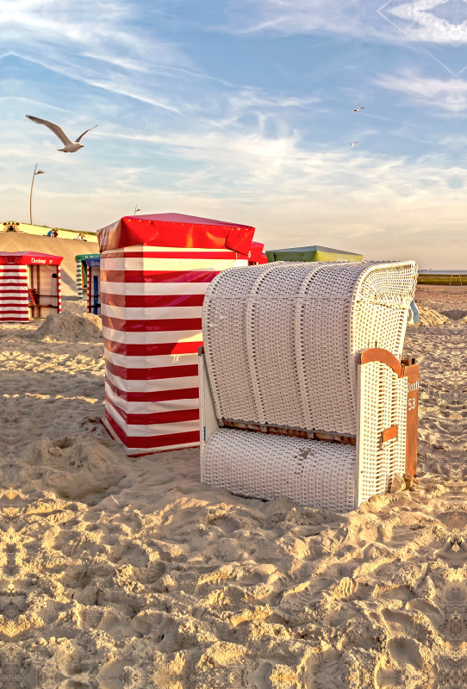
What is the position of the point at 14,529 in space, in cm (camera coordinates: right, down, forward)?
(-142, 120, 342)

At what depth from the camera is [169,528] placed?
337 centimetres

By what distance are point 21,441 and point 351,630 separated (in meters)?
3.93

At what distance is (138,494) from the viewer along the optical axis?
12.8 ft

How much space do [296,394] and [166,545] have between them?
1288 mm

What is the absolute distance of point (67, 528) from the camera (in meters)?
3.43

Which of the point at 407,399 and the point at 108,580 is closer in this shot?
the point at 108,580

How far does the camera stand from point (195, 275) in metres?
4.75

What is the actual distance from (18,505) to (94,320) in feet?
33.0

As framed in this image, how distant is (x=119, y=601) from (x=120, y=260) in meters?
2.88

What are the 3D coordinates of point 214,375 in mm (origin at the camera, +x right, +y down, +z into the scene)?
(-143, 232, 3895)

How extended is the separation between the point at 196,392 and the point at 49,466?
4.60 feet

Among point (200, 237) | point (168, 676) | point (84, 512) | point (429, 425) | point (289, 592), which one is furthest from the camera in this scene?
point (429, 425)

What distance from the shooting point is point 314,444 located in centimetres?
363

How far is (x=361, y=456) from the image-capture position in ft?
11.2

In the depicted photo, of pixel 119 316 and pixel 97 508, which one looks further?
pixel 119 316

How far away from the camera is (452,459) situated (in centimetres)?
466

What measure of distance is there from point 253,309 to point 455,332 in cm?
1138

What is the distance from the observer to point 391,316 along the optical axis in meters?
3.67

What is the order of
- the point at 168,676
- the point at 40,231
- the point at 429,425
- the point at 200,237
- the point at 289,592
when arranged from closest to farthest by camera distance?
1. the point at 168,676
2. the point at 289,592
3. the point at 200,237
4. the point at 429,425
5. the point at 40,231

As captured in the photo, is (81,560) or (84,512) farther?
(84,512)

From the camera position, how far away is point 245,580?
2734mm

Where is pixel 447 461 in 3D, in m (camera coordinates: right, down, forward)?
(1.87, 1.02, 4.62)
